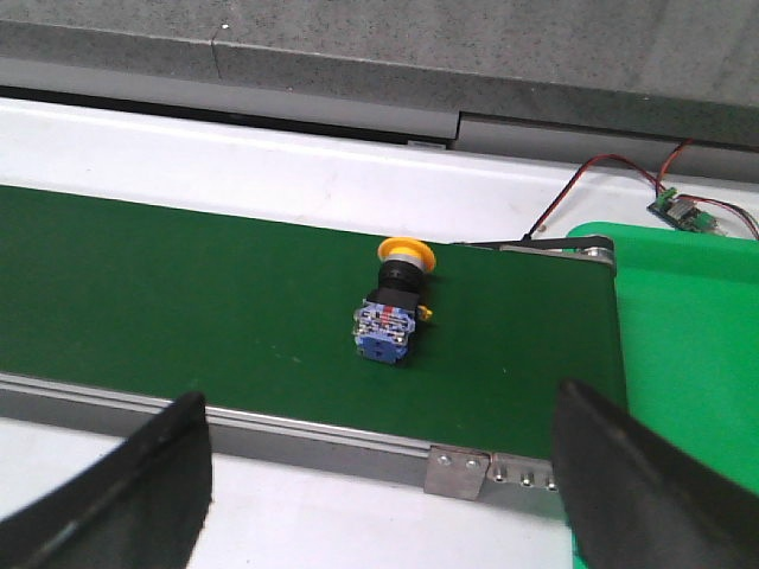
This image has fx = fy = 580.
lateral correction for the green tray near <127, 296> = left
the green tray near <127, 296> distance along gripper axis (meters) = 0.25
